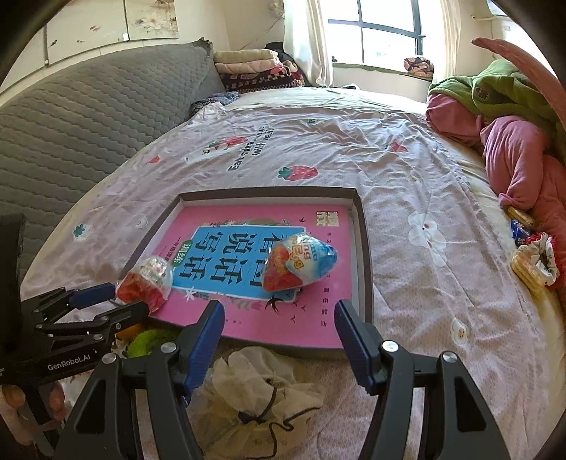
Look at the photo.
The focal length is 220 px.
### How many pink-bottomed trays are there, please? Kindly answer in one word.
One

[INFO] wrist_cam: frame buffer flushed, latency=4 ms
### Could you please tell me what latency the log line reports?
The log line reports a latency of 4 ms.

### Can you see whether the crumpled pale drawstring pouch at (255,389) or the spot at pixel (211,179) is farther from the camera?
spot at pixel (211,179)

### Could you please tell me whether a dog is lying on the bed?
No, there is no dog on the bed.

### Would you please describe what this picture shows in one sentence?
A black gripper reaches over a bed with a patterned sheet, where a dark-rimmed tray with a pink bottom holds a blue panel and plastic-wrapped items, with a crumpled cream pouch in front of it.

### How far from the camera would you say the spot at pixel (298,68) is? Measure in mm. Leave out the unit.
1710

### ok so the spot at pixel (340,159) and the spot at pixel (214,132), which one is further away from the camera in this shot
spot at pixel (214,132)

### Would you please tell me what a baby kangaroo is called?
A baby kangaroo is called a joey.

